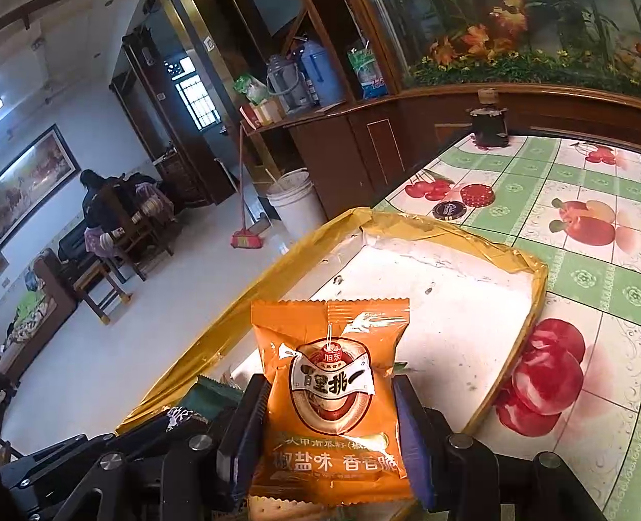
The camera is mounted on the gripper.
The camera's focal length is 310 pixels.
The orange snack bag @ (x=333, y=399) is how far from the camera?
approx. 4.0 inches
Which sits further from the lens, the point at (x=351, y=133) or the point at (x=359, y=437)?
the point at (x=351, y=133)
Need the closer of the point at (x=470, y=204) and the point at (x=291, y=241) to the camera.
the point at (x=470, y=204)
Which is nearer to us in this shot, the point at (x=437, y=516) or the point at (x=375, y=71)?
the point at (x=437, y=516)
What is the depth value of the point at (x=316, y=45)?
approx. 50.5 inches
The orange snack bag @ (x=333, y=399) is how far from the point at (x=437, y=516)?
approx. 3.8 inches
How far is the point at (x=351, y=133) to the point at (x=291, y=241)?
approx. 37.0 inches
